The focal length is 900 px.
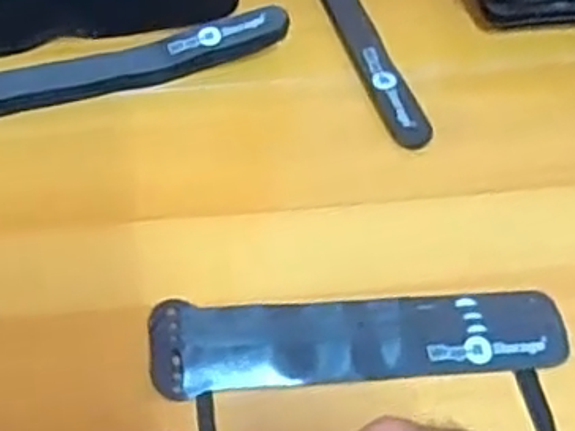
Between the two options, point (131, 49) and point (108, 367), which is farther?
point (131, 49)

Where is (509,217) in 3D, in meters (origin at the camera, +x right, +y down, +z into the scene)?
(0.112, 0.000, 0.494)

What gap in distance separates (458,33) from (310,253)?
0.599ft

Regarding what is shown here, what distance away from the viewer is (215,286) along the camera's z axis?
46.0 centimetres

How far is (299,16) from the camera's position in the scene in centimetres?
54.3

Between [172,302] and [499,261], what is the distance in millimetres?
171

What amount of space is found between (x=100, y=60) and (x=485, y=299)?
242 mm

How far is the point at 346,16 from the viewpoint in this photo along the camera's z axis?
550 millimetres

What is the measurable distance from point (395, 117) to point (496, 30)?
0.098m

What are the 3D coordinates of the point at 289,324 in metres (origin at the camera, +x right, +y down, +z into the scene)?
(0.000, 0.055, 0.468)

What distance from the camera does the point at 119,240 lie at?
1.506 feet

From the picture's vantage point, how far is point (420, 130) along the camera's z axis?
51.4 centimetres

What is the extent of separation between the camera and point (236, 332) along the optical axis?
458mm

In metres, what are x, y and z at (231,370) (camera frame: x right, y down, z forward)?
(-0.028, 0.075, 0.446)

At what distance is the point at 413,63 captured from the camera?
539 mm

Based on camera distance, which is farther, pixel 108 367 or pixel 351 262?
pixel 351 262

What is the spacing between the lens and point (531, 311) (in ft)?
1.570

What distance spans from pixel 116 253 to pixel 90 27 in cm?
14.5

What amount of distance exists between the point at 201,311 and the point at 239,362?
31 mm

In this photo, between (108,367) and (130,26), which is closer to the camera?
(108,367)

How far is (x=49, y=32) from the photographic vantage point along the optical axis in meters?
0.508
